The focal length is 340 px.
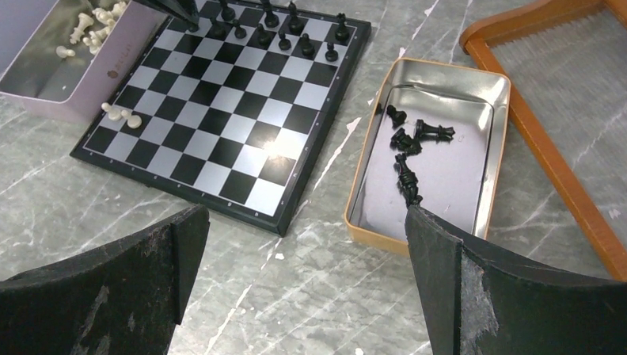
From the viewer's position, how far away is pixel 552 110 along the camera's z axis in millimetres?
359

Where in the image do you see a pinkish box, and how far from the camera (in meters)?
[123, 51], 0.454 meters

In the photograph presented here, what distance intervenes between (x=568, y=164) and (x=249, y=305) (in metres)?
0.34

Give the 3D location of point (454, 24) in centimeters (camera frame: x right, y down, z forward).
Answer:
(17.6, -19.1, 42.4)

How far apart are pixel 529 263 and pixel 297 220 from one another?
28.1cm

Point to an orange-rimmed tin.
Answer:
[451, 66]

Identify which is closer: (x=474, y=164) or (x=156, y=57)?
(x=474, y=164)

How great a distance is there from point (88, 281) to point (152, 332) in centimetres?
3.6

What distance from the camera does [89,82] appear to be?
0.42m

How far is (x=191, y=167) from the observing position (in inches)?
14.82

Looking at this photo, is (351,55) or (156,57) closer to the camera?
(351,55)

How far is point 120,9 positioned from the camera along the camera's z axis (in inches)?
19.22

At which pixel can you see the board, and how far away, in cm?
(214, 118), 39.7 cm

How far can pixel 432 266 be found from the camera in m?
0.11

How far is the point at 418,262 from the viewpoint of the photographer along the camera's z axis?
0.431 feet

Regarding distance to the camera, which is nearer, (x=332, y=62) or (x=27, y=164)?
(x=332, y=62)

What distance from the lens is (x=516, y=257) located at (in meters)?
0.09

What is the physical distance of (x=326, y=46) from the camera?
397 millimetres

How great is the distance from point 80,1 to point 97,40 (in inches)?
2.95

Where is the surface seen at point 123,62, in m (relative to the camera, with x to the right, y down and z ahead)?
(-0.255, -0.153, 0.458)
